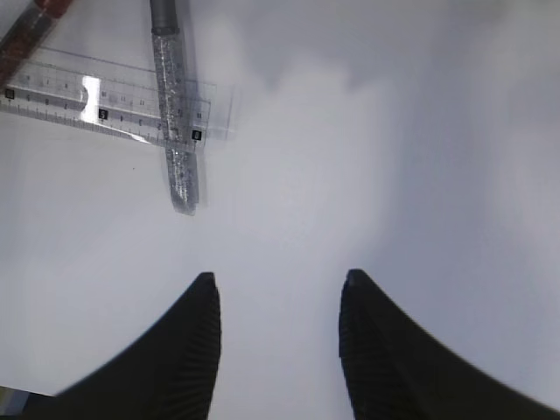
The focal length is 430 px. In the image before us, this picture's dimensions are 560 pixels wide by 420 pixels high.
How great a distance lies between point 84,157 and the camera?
0.251 meters

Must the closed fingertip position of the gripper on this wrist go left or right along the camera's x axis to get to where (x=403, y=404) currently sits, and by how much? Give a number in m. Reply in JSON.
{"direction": "right", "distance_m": 0.020}

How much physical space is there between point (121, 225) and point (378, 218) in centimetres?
15.5

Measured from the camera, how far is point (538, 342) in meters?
0.269

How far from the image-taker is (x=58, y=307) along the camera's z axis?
0.290 metres

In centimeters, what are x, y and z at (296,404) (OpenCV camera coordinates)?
(1.0, 14.7, 30.2)

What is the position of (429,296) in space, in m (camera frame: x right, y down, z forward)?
(0.090, 0.063, 0.264)

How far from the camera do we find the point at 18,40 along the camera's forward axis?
0.725ft

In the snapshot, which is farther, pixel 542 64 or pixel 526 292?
pixel 526 292

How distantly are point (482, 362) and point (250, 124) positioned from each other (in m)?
0.210

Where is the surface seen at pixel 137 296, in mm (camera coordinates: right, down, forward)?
(-94, 67, 281)

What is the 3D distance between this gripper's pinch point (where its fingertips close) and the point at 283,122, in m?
0.130

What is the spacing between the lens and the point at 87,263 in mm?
275

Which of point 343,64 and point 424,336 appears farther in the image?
point 343,64

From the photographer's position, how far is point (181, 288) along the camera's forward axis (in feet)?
0.907

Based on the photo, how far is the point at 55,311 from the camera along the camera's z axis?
0.953ft

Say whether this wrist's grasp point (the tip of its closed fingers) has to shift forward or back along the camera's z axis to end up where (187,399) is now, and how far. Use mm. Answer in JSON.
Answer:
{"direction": "back", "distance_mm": 37}

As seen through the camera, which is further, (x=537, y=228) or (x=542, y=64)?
(x=537, y=228)

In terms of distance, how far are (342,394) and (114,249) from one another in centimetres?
18.0

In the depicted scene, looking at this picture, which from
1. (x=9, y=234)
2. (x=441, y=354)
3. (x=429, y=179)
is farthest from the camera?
(x=9, y=234)

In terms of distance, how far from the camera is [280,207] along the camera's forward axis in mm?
252

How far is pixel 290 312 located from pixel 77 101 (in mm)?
177

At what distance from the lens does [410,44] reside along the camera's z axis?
21.6 centimetres

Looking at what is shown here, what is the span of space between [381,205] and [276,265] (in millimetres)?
73

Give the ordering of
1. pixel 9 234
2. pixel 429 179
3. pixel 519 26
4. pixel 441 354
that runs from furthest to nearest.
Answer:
pixel 9 234
pixel 429 179
pixel 519 26
pixel 441 354

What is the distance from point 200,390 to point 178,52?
0.171m

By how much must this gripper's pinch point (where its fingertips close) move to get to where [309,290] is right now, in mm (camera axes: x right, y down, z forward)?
(18, 36, 148)
